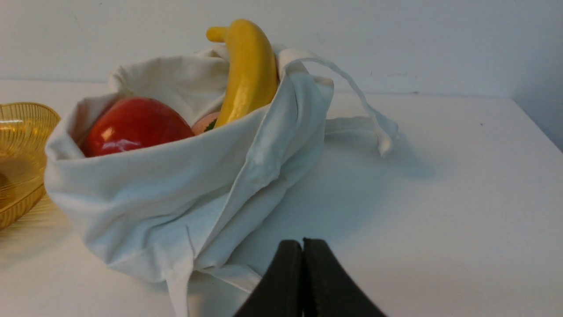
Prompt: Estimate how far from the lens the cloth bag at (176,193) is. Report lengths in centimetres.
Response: 25 cm

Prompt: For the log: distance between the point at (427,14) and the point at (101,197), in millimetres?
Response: 494 mm

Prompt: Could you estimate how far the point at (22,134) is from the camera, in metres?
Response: 0.43 m

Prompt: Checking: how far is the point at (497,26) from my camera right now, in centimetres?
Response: 55 cm

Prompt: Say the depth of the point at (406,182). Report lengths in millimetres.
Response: 416 mm

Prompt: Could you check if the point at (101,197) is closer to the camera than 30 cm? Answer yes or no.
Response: yes

